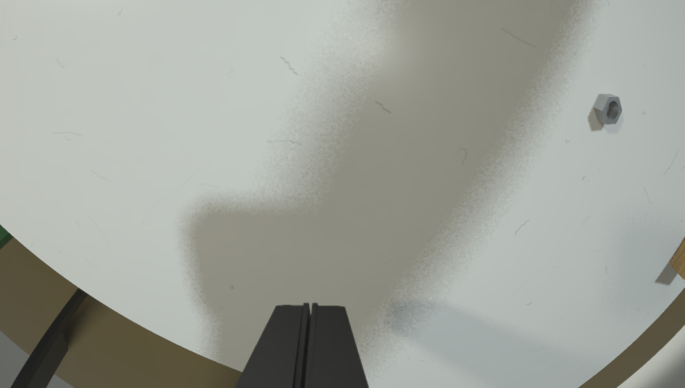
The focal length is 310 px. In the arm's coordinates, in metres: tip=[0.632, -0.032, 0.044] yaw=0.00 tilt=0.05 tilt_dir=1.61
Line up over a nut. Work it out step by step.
Nut: pixel (611, 110)
Spot straight below the gripper: (318, 264)
Error right in the picture ≈ 0.103 m
Error up in the picture ≈ 0.061 m
Picture right, in the arm's axes = (cos(yaw), sin(yaw)) = (cos(0.00), sin(0.00)) = (1.000, 0.000)
Picture up, in the arm's axes = (-sin(yaw), cos(yaw)) = (0.000, 1.000)
Move = error right · picture right + error up · picture up = 0.103 · (1.000, 0.000) + 0.061 · (0.000, 1.000) = (0.103, 0.061) m
New position = tip + move = (0.632, -0.032) + (0.103, 0.061) = (0.735, 0.029) m
Length of the move = √(0.103² + 0.061²) = 0.120 m
Lined up to begin with (within 0.02 m)? 0.120 ≥ 0.02, so no
